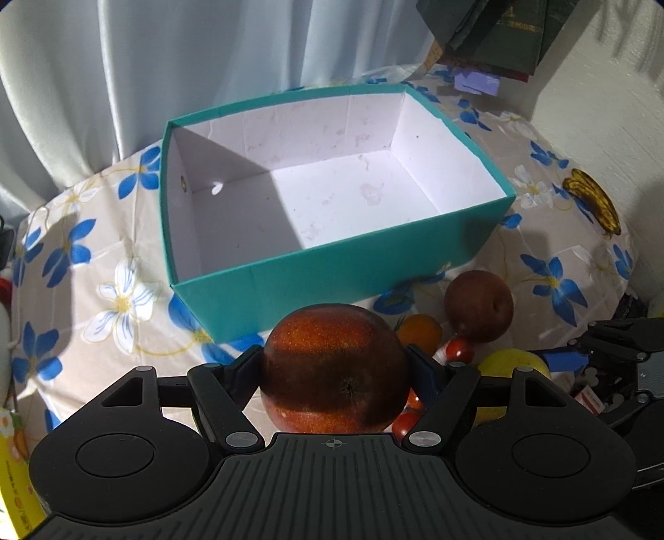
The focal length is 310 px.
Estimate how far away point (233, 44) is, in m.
0.369
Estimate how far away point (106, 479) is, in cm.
3.9
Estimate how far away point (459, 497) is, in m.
0.041
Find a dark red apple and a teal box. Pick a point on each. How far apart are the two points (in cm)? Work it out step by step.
Dark red apple: pixel (335, 366), depth ≈ 10.9 cm
Teal box: pixel (340, 194), depth ≈ 36.3 cm
Offset across the image ≈ 12.9 cm
Depth offset = 36.3 - 10.9 = 25.4 cm
Distance = sqrt(offset across the image^2 + depth offset^2) = sqrt(12.9^2 + 25.4^2) = 28.5 cm
